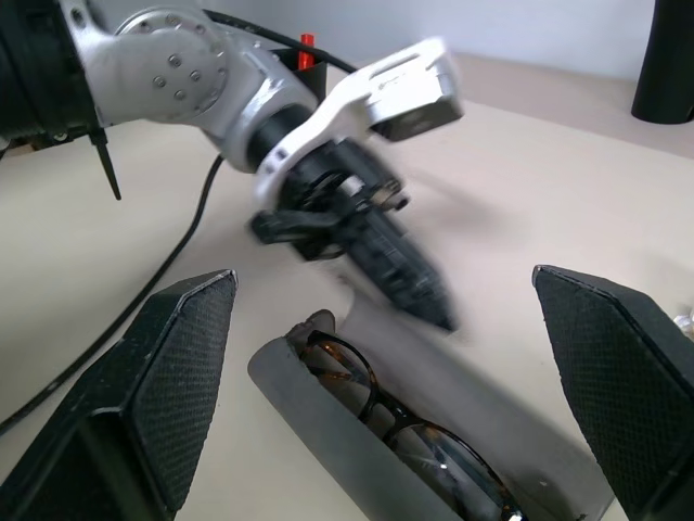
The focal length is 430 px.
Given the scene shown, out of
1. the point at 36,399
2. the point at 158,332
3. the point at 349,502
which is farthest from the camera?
the point at 36,399

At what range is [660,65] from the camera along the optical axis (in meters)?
0.43

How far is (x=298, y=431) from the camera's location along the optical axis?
184 mm

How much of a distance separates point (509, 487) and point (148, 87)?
23.0 cm

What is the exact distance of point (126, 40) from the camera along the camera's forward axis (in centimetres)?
17.5

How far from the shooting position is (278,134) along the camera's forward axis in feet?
0.73

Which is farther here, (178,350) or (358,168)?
(358,168)

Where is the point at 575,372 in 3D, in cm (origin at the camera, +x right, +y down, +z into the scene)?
(4.5, 2.2, 8.3)

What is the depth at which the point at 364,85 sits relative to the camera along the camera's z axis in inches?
7.98

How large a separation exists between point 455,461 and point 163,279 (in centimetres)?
23.7

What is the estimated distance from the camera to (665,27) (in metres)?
0.41

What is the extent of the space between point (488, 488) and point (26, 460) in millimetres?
152

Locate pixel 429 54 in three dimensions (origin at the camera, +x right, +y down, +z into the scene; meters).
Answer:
(0.039, -0.092, 0.191)

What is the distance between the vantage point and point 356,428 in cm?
17.6

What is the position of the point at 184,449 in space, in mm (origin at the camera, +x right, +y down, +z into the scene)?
(-26, 31, 70)

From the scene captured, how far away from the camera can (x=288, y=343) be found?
215mm

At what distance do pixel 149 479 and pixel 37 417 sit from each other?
0.23m

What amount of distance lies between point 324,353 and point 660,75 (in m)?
0.47

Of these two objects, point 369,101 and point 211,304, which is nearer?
point 211,304

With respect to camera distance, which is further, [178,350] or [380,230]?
[380,230]

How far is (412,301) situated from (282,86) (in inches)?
5.09

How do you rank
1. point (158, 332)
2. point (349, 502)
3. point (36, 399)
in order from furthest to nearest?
point (36, 399) → point (349, 502) → point (158, 332)

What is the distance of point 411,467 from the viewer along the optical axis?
16.4 cm
